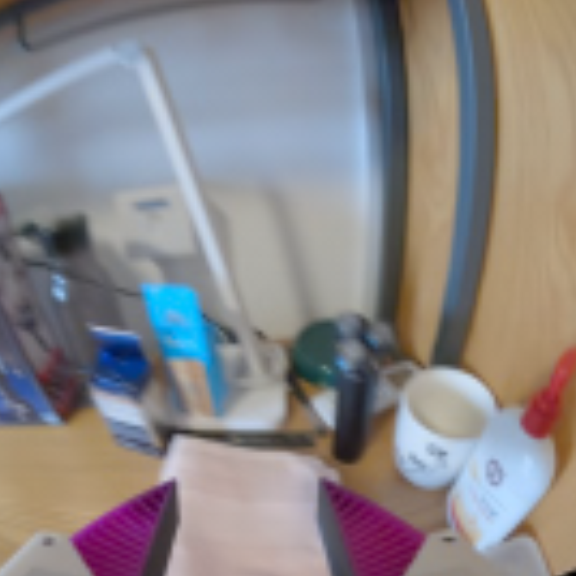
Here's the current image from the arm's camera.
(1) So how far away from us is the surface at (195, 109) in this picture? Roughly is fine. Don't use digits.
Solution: forty-three centimetres
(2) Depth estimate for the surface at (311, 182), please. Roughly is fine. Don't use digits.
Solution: fifty centimetres
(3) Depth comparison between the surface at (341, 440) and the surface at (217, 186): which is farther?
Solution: the surface at (217, 186)
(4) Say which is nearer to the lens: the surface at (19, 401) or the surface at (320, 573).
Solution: the surface at (320, 573)
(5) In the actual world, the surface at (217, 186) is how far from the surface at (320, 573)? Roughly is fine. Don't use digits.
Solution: forty-five centimetres
